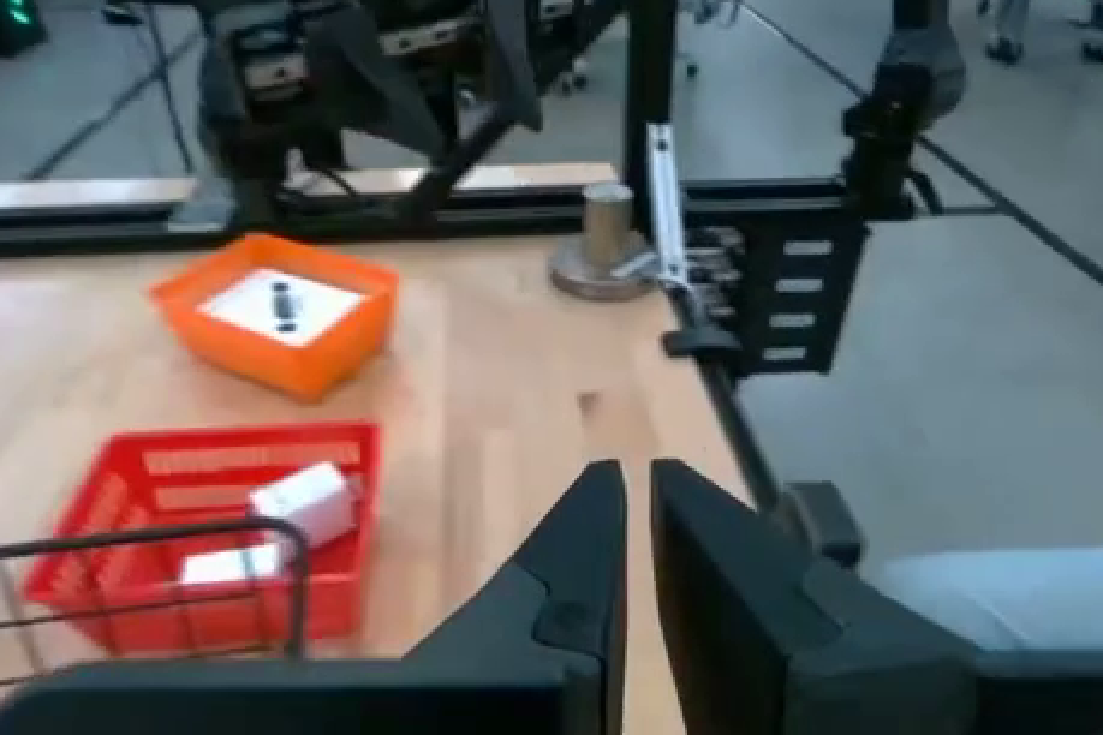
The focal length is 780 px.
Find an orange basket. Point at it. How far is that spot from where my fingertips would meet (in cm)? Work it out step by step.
Where the fingertips would meet: pixel (631, 485), depth ≈ 11.0 cm
Orange basket: pixel (303, 368), depth ≈ 51.3 cm
Ahead = object depth − fingertip depth = 51.3 − 11.0 = 40.3 cm
Right of the fingertips ≈ -17.8 cm
Down from the fingertips ≈ -0.6 cm
Distance = √(ahead² + right² + down²) = √(40.3² + (-17.8)² + (-0.6)²) = 44.1 cm
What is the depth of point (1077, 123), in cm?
361.5
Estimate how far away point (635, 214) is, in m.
0.726
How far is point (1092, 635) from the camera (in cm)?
58.7
